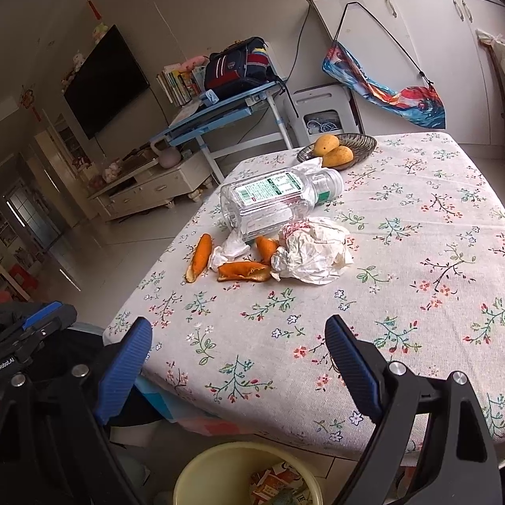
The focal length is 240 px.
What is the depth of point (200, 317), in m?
0.246
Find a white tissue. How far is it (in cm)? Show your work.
Position in the image: (314, 253)
Edge pixels: (276, 250), (349, 250)
Size in the image = 349 − 276 = 73 px
True size ≈ 7.0 cm
Depth = focal length × true size ÷ size in the image = 240 × 7.0 ÷ 73 = 23.0 cm
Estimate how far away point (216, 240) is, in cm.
35.1
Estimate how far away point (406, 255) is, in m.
0.187
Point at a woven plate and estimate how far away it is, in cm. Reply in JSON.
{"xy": [362, 144], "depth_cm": 38.1}
